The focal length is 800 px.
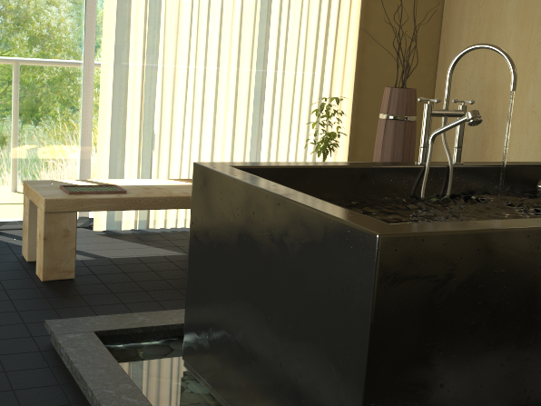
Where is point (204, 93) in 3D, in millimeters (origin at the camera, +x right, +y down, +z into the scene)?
(-405, -676, 4921)

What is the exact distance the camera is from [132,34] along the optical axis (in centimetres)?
464

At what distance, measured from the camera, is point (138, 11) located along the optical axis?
4625 millimetres

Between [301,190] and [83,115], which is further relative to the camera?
[83,115]

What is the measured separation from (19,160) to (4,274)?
1081 mm

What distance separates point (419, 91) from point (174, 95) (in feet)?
6.10

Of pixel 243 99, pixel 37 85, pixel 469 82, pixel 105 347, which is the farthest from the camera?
pixel 469 82

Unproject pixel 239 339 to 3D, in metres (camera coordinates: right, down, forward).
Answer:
(-0.10, 0.41, 2.43)

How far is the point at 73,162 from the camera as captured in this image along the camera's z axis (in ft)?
15.9

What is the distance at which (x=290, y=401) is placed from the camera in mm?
2159

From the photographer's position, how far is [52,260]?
3.75 m

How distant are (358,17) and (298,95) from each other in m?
0.66

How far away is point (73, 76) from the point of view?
15.5ft

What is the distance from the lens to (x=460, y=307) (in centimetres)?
194

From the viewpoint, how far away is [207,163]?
269cm

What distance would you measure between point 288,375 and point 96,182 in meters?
2.35

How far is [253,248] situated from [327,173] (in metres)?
0.63

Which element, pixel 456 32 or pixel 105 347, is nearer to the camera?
pixel 105 347

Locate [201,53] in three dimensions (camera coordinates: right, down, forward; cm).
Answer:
(-42, -91, 486)

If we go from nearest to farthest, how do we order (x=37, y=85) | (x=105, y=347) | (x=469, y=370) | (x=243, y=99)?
1. (x=469, y=370)
2. (x=105, y=347)
3. (x=37, y=85)
4. (x=243, y=99)

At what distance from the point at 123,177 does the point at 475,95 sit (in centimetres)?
239

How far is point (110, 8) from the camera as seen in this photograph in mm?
4548

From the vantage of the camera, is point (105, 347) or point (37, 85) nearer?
point (105, 347)
